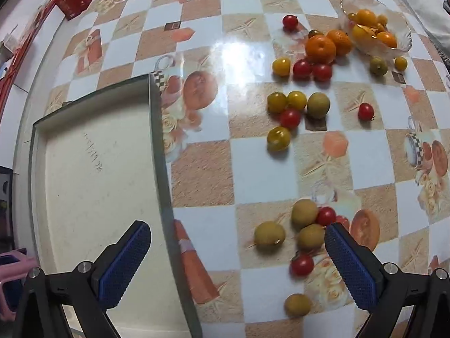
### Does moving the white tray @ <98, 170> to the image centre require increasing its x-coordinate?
yes

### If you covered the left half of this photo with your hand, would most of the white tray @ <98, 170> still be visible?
no

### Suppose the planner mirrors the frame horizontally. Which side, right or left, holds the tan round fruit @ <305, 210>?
left

